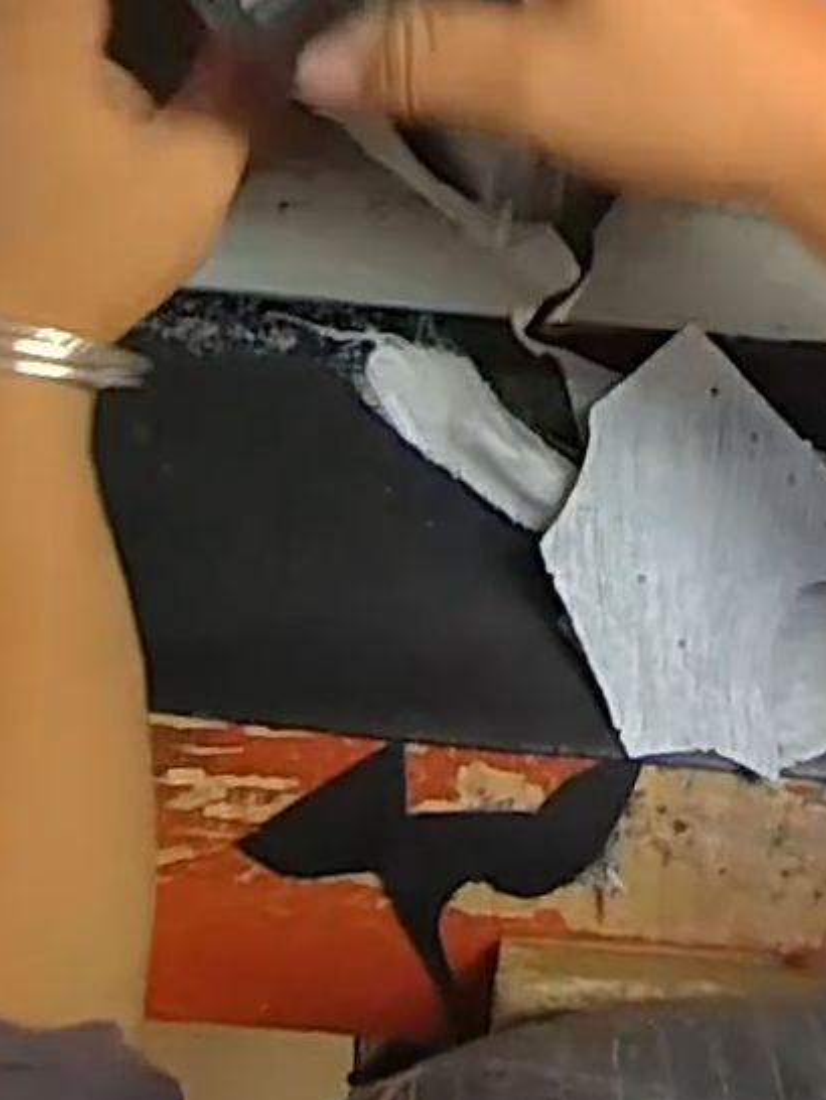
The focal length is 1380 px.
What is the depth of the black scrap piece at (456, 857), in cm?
45.1
